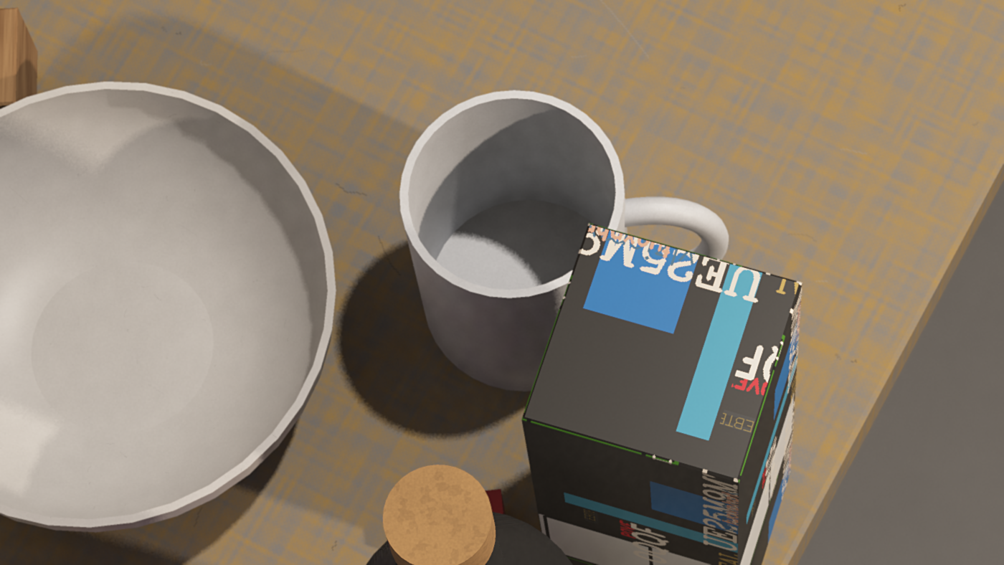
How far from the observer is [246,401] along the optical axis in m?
1.221

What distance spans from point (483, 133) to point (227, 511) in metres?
0.172

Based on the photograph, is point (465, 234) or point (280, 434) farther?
point (465, 234)

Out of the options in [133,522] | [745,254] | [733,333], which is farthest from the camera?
[745,254]

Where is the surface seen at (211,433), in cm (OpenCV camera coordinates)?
(-10.9, 5.6, 121.9)

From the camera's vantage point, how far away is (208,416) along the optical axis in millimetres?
1224

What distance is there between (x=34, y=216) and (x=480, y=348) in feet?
0.617

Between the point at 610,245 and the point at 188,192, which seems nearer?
the point at 610,245

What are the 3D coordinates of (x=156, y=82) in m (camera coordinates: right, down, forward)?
(-0.136, -0.079, 1.282)

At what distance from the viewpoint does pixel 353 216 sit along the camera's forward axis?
4.122ft

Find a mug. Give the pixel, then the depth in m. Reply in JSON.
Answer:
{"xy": [516, 224], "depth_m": 1.246}

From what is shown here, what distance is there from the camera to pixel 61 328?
4.077 feet

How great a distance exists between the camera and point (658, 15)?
127.9 centimetres

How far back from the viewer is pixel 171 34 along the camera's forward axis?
4.232ft

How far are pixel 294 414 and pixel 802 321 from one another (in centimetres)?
20.0

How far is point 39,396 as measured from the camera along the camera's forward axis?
123.3cm

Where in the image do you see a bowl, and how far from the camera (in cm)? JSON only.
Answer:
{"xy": [148, 304], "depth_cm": 124.4}

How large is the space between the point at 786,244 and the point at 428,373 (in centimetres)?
14.5

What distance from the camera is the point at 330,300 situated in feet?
3.886
